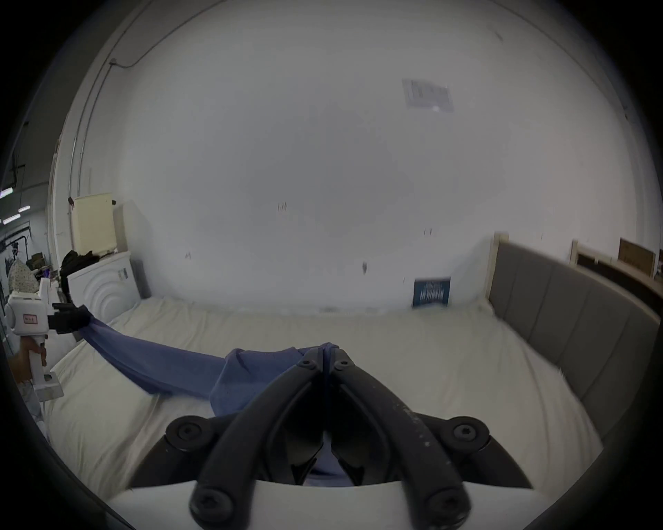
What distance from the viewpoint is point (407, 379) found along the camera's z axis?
1.390ft

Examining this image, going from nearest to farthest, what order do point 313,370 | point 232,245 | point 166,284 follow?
point 313,370, point 232,245, point 166,284

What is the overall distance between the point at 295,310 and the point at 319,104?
919mm

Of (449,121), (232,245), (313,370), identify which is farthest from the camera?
(232,245)

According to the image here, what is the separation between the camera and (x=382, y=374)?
1.500 ft

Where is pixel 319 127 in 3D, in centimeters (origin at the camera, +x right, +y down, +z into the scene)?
(-5.2, -57.2, 68.2)

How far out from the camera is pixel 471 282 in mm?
778

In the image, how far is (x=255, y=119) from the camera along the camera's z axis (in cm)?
69.1

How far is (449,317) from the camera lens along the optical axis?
678mm

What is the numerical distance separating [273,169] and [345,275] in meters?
0.560

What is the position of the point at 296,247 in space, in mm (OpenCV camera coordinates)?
(-153, -80, 840)

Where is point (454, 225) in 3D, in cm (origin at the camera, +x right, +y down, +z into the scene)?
(52.7, -17.1, 72.6)

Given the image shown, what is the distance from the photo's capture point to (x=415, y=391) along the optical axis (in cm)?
38.2

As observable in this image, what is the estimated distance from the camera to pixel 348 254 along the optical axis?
2.694 feet

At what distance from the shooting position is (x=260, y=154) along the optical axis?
740 mm

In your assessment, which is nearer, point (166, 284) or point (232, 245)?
point (232, 245)

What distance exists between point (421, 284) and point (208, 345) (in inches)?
35.41

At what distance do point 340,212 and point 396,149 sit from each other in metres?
0.349

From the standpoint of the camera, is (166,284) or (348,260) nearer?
(348,260)

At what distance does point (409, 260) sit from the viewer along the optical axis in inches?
31.29

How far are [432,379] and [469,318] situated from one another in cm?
37.5

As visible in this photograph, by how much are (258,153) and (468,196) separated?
94.0 centimetres

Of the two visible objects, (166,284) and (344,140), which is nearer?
(344,140)
